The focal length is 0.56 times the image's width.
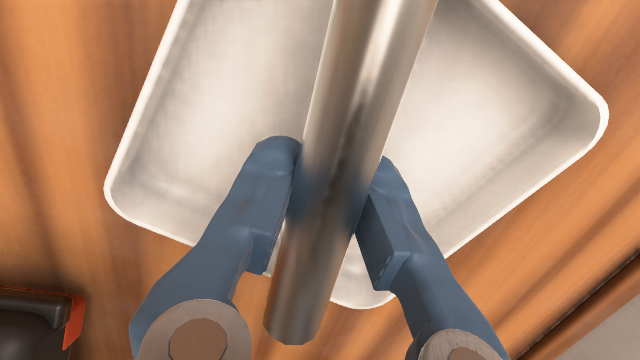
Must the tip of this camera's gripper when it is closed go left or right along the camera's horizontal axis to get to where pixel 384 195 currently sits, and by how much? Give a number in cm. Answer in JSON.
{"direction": "right", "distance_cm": 1.8}

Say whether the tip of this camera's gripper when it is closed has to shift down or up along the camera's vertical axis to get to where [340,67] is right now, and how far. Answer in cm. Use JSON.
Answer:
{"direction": "up", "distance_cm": 2.2}

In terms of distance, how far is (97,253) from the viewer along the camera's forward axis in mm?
187

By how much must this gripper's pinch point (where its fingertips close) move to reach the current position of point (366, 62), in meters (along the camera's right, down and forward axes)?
(0.009, -0.022, -0.046)

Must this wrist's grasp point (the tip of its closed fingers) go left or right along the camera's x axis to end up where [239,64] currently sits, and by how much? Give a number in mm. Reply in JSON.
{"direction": "left", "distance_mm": 29}

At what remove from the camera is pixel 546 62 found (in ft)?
0.338

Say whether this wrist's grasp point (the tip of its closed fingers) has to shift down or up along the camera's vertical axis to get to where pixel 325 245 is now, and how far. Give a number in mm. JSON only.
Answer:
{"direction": "down", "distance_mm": 21}

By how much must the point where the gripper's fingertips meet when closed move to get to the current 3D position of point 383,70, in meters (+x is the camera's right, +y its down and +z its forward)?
(0.012, -0.021, -0.045)

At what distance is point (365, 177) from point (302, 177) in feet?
0.054

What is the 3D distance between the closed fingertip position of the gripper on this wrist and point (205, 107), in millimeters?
51

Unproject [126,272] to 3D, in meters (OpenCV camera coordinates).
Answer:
(-0.104, 0.050, 0.197)

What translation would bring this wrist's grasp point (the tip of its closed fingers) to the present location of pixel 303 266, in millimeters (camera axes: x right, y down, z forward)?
(-6, 28, -16)

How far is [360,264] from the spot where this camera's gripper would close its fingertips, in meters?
0.082

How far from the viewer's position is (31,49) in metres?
0.124

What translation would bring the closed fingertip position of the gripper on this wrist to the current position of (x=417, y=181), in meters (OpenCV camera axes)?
(0.041, 0.003, 0.034)

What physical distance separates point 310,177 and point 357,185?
1.2cm

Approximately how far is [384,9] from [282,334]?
104 mm

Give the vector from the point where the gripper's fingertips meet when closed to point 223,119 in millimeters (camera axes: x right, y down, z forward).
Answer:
(-37, -20, 15)

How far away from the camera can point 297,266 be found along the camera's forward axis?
108 millimetres

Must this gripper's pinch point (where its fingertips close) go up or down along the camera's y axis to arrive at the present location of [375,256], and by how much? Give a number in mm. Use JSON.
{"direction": "down", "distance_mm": 23}
